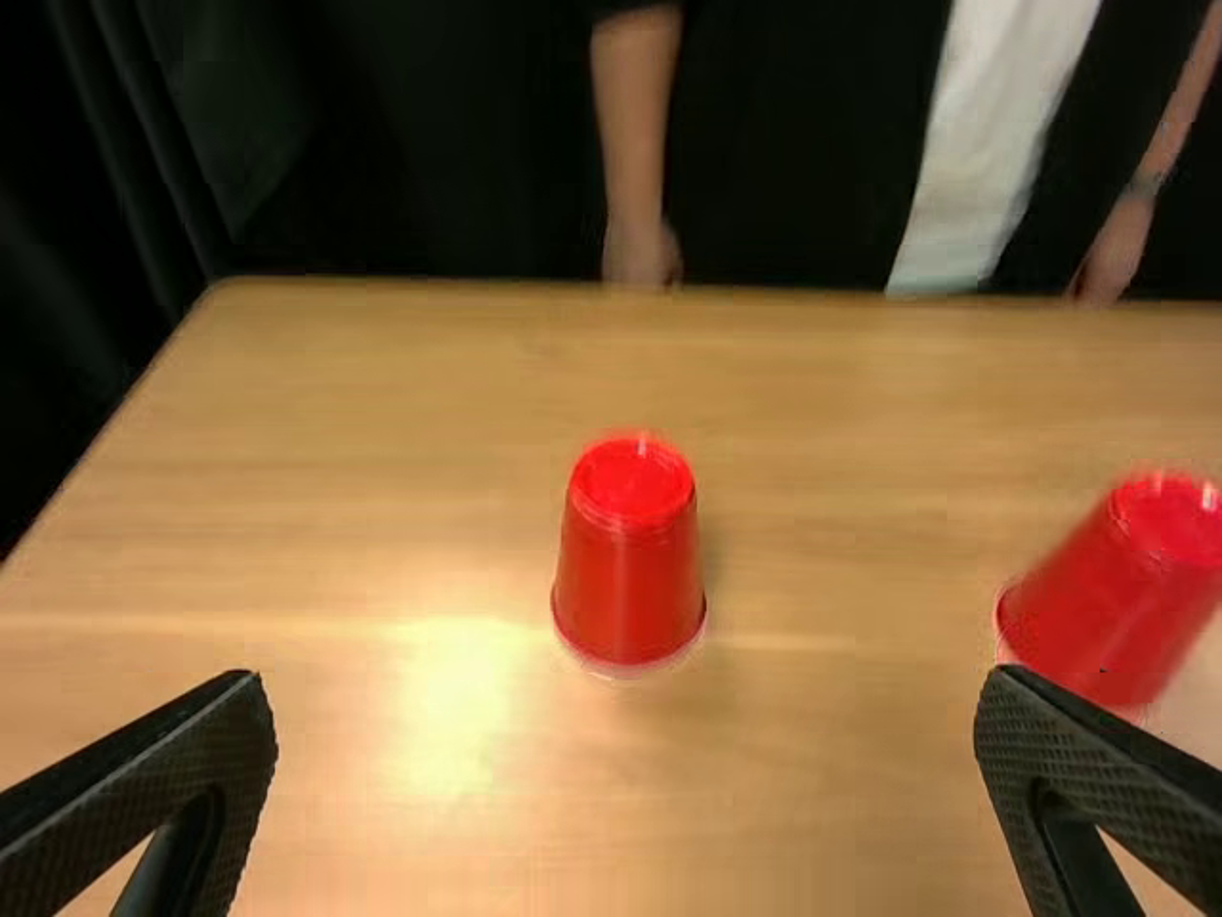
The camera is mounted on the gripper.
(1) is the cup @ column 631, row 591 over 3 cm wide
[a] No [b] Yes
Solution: b
